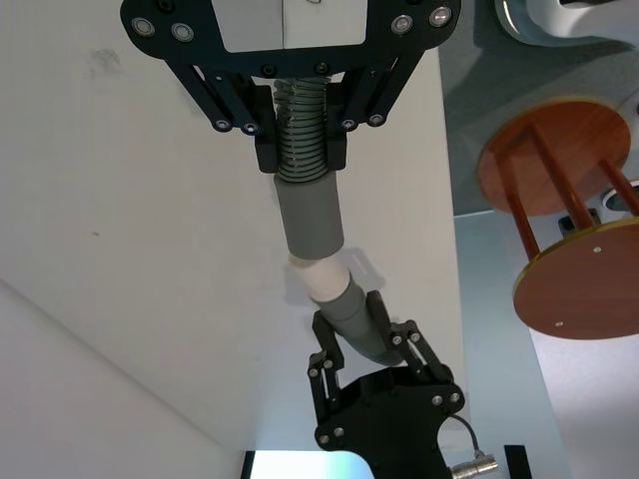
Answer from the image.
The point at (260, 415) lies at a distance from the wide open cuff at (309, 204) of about 24.2 inches.
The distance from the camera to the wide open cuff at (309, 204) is 6.8 inches.
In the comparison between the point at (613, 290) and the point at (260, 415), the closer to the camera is the point at (260, 415).
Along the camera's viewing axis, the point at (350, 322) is 9.4 inches out.
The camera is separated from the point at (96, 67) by 10.4 inches.
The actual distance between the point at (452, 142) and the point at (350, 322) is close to 38.7 inches.
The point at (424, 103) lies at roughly 9.7 inches from the camera.
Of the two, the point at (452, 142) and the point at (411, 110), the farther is the point at (452, 142).
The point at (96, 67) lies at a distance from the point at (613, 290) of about 38.0 inches.
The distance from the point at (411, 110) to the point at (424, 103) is 0.4 inches.
